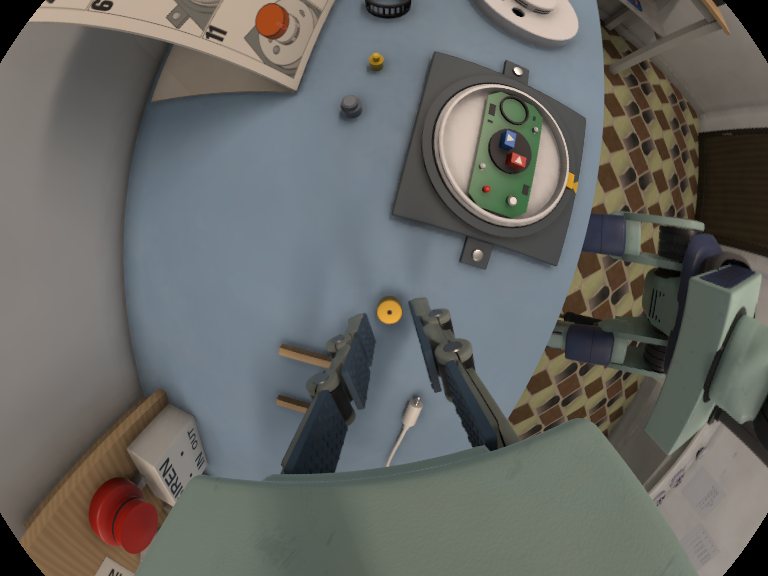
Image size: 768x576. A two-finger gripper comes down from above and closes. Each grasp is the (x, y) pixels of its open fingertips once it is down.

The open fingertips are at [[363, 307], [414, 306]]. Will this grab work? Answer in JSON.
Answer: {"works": true}

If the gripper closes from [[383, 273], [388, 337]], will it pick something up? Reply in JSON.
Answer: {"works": true}

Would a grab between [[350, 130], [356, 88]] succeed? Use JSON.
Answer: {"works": true}

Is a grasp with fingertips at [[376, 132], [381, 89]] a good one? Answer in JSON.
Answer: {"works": false, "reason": "misses"}

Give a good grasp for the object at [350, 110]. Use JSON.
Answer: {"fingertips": [[351, 91], [353, 128]]}

